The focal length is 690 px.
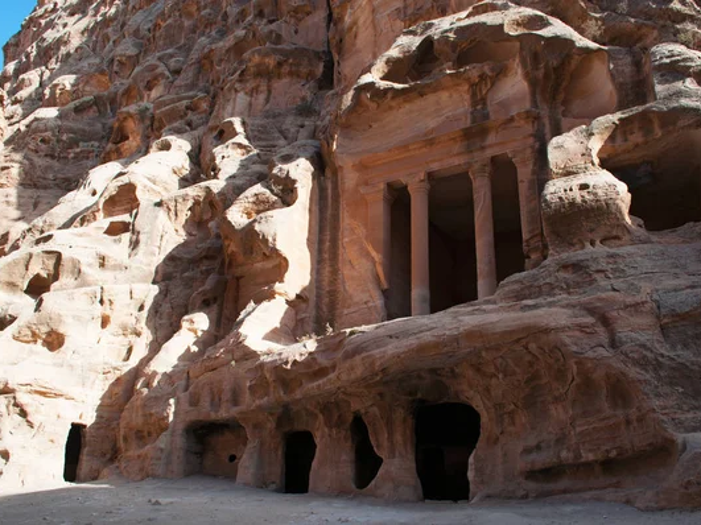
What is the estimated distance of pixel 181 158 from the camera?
81.2 ft

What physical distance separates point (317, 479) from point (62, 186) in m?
24.4

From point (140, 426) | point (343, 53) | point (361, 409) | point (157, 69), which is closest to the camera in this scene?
point (361, 409)

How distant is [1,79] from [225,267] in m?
35.2

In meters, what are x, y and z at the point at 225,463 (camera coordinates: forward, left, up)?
(15.02, 2.70, -4.34)

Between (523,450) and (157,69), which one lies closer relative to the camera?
(523,450)

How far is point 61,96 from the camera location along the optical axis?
121ft

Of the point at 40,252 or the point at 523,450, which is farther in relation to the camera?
the point at 40,252

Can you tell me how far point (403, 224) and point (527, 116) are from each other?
15.3 ft

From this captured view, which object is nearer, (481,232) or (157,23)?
(481,232)

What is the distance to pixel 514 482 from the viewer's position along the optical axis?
9.58m

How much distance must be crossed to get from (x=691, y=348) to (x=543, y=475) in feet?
8.47

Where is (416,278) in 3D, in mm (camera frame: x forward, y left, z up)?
(16218, -1547, -386)

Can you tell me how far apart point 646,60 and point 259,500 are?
11.9 metres

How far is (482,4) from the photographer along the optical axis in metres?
17.4

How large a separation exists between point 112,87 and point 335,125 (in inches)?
854

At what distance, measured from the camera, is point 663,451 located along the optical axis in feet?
26.8

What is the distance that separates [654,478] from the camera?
8050mm

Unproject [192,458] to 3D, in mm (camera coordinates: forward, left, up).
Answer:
(14921, 3384, -4190)

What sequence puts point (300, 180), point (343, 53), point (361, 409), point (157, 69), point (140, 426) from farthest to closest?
point (157, 69)
point (343, 53)
point (300, 180)
point (140, 426)
point (361, 409)

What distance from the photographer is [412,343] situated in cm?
1040

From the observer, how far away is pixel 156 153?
25.0 m

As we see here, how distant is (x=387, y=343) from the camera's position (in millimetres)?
10888
